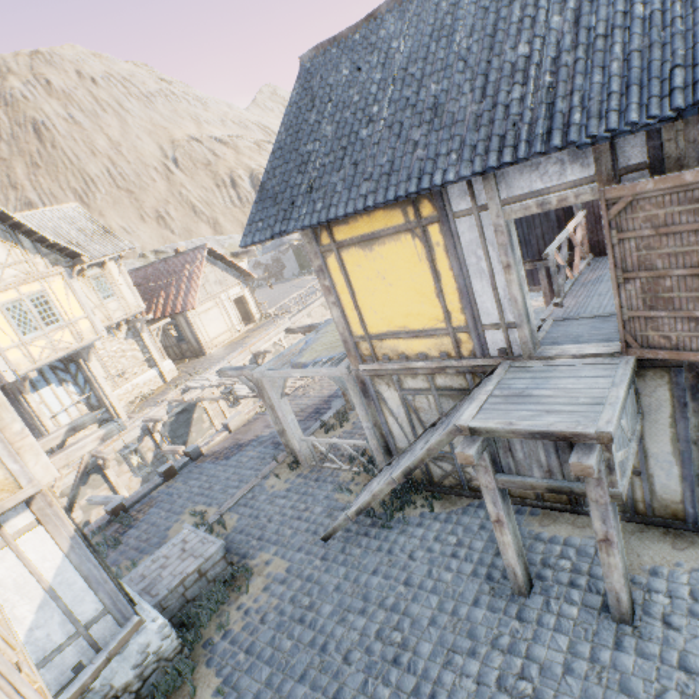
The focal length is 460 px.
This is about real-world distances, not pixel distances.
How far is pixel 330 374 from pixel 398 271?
3.22 metres

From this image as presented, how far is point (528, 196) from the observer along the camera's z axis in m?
5.87

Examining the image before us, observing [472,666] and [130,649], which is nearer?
[472,666]

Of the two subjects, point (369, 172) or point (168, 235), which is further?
point (168, 235)

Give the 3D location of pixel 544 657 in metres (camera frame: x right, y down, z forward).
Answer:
(2.56, 4.04, 5.70)

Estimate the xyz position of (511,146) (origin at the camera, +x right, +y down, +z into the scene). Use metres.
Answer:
(1.91, -2.35, 5.35)

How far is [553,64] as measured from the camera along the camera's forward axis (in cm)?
547

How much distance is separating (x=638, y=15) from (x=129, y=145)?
3693 inches

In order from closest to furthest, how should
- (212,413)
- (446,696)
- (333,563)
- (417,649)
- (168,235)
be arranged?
(446,696)
(417,649)
(333,563)
(212,413)
(168,235)

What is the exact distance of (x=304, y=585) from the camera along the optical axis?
851cm

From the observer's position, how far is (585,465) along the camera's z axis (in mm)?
4612

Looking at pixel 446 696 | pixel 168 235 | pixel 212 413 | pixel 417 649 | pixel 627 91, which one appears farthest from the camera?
pixel 168 235

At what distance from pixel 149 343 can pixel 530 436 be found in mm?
24196

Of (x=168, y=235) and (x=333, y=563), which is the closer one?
(x=333, y=563)

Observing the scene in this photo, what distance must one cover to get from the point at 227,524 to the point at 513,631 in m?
7.30

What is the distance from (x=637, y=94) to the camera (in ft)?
14.8

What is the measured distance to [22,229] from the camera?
18.1 meters

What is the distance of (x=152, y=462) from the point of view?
21377mm

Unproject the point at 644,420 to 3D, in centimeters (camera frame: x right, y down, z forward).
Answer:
(422, 102, 622)

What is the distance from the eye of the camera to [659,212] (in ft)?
16.0

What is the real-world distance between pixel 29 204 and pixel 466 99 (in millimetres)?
84743

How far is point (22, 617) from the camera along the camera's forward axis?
6.63m

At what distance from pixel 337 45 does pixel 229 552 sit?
10792 mm
